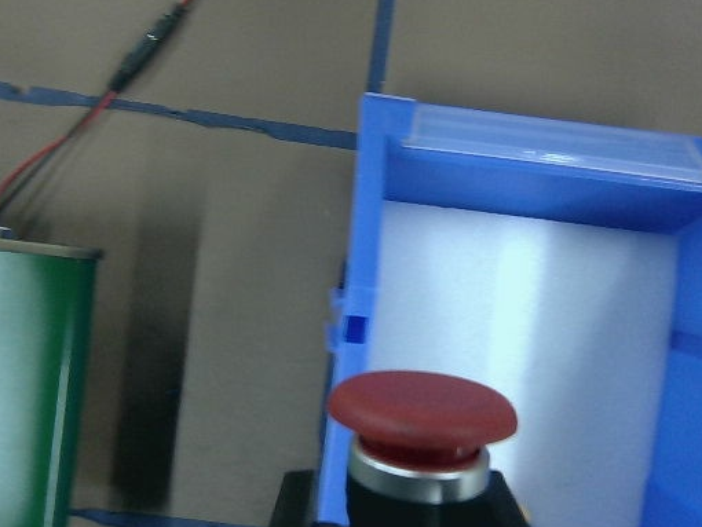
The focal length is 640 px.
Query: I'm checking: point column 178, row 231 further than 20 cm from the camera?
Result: Yes.
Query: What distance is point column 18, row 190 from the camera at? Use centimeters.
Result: 36.7 cm.
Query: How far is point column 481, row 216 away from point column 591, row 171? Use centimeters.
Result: 6.1 cm.
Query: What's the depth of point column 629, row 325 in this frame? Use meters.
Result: 0.355 m.
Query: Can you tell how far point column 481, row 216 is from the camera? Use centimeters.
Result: 35.1 cm.
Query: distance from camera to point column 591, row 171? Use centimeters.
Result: 31.7 cm.
